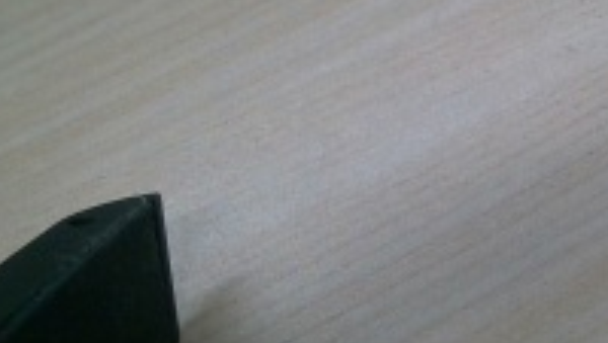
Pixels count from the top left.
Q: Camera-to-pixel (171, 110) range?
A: Close to 4.9 inches.
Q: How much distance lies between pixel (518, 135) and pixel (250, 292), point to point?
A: Roughly 2.0 inches in a straight line.
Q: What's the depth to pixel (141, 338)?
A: Maybe 3.4 inches.
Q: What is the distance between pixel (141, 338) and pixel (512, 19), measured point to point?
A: I get 3.3 inches.
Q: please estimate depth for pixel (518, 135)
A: 4.3 inches, roughly.
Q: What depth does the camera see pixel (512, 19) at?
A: About 4.8 inches from the camera.
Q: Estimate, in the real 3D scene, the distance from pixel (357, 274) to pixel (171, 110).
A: 1.8 inches or so.
